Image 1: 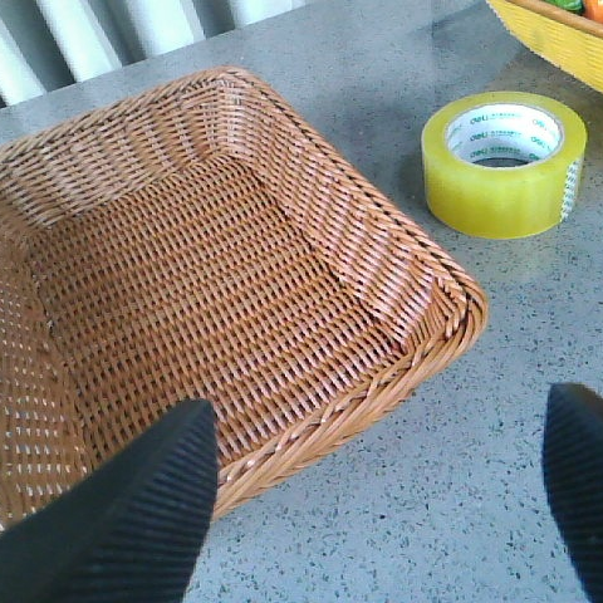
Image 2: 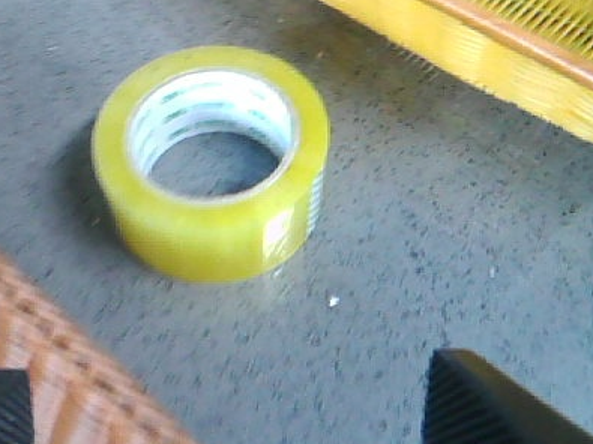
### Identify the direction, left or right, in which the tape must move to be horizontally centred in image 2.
right

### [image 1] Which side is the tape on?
right

